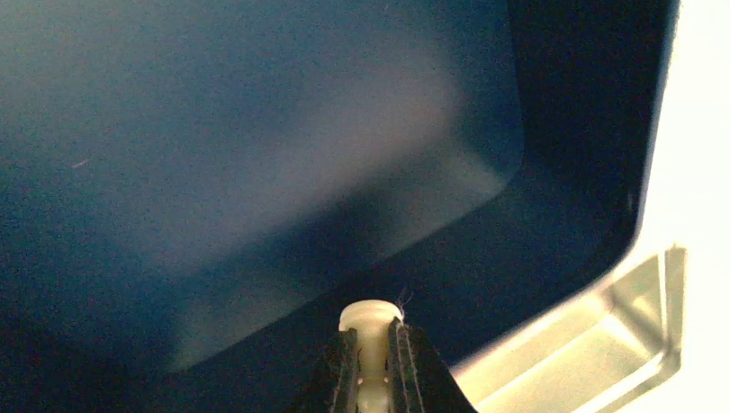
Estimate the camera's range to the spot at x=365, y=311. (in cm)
Depth: 9.6 cm.

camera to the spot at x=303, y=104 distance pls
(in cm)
About 11.4 cm from the camera.

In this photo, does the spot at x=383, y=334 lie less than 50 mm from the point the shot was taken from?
no

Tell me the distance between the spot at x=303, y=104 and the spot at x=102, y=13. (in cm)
It comes to 5.1 cm.

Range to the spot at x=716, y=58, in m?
Approximately 0.162 m.

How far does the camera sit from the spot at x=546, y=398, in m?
Maybe 0.253 m.

